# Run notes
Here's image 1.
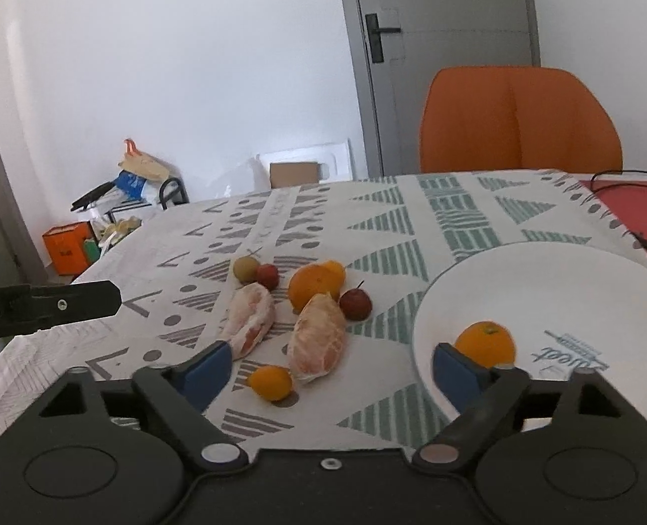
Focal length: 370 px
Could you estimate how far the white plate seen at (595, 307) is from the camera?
222 millimetres, roughly.
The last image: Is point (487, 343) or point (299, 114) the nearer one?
The nearer one is point (487, 343).
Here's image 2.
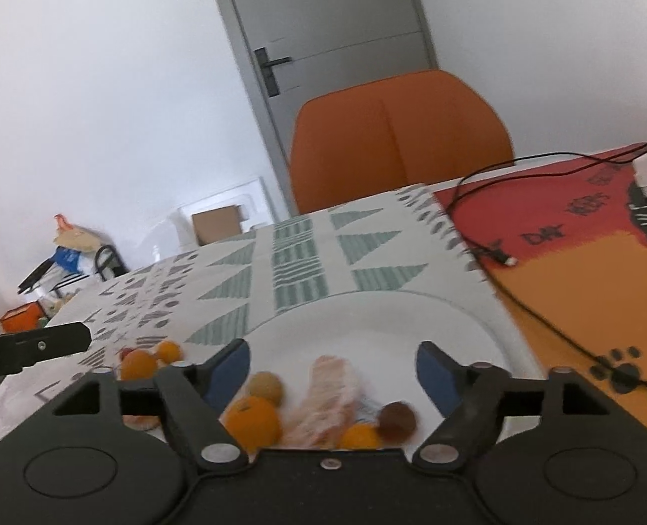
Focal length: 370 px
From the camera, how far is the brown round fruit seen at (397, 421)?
Estimated at 199 millimetres.
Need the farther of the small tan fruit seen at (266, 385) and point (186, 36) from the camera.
It's point (186, 36).
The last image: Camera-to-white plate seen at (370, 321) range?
About 280 millimetres from the camera.
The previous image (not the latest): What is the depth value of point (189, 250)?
450 millimetres or so.
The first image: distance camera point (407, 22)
Maybe 1373 millimetres.
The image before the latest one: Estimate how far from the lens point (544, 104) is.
670 millimetres, roughly.
